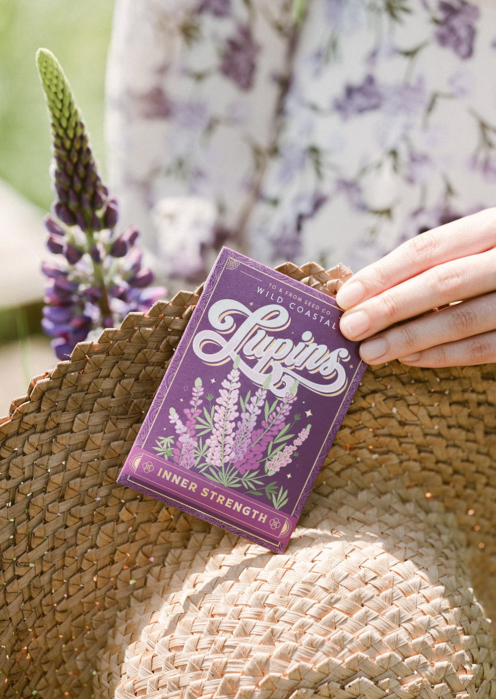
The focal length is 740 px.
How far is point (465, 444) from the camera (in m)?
0.34
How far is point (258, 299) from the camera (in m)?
0.31
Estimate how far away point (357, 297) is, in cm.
30.9
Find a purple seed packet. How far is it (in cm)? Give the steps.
Pixel: (248, 403)
Opposite edges: (210, 522), (287, 277)
Apparent size = √((287 - 210)² + (522 - 277)²) = 257 px
True size ≈ 10.8 cm
Depth = focal length · true size / apparent size = 740 · 10.8 / 257 = 31.1 cm
